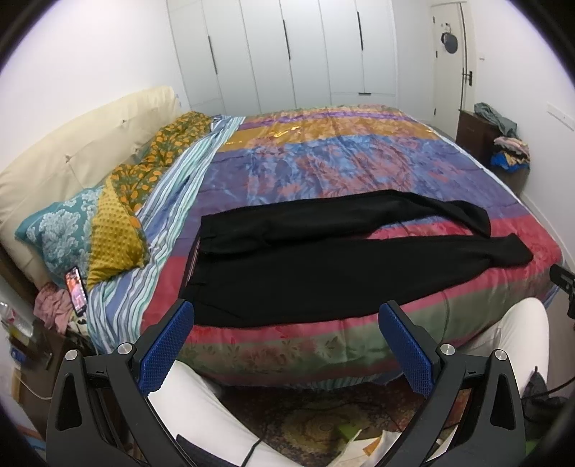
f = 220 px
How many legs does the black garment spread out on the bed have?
The black garment has two legs.
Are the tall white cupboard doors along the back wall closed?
Yes, the tall white cupboard doors are closed.
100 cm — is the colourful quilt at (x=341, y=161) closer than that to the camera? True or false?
True
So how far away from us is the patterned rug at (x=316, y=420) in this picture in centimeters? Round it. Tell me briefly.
The camera is 57 cm from the patterned rug at (x=316, y=420).
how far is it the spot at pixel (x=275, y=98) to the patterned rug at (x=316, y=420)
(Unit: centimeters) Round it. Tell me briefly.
That's roughly 266 cm.
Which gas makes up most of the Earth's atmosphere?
Nitrogen
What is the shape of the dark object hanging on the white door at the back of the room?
Roughly round
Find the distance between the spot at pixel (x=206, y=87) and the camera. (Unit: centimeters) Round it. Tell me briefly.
The spot at pixel (x=206, y=87) sits about 194 cm away.
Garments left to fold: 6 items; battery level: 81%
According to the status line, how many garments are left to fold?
6 items
